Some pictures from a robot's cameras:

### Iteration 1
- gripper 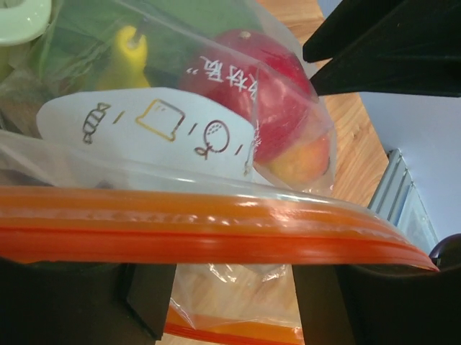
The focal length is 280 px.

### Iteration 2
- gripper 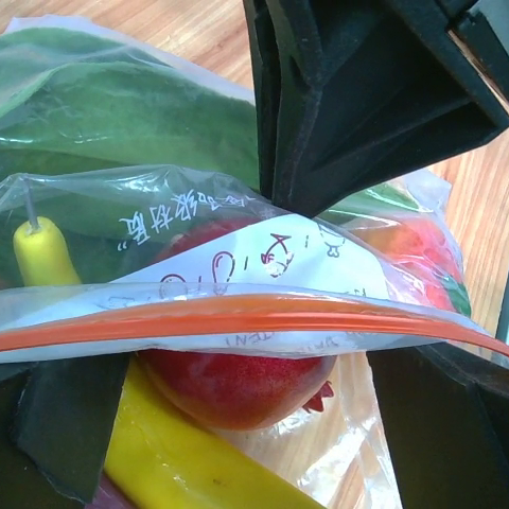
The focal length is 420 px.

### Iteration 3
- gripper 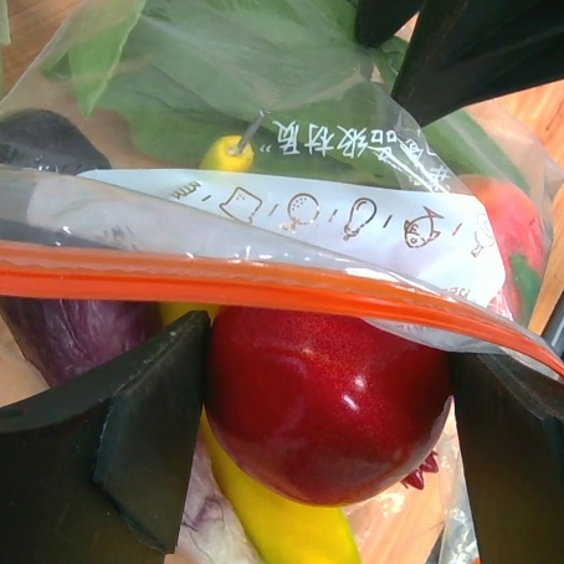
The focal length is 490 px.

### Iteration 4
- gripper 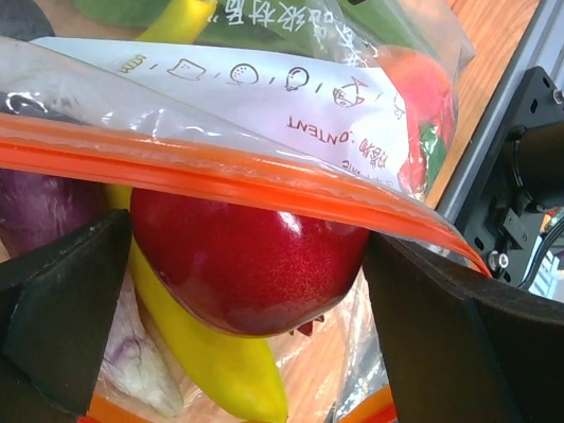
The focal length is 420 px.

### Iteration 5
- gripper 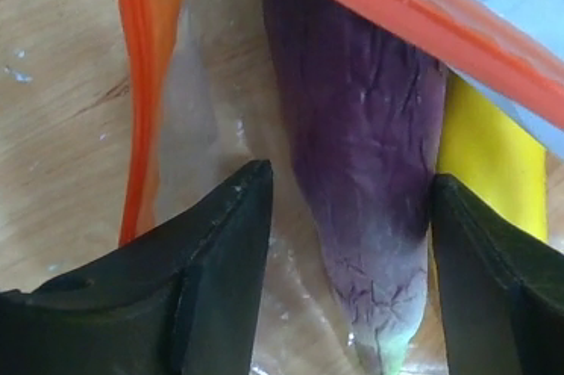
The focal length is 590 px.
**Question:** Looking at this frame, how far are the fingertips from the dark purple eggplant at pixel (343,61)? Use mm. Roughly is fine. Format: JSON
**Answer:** {"value_mm": 41}

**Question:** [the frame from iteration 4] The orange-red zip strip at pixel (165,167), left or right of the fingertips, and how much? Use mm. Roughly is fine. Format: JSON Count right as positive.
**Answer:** {"right_mm": -16}

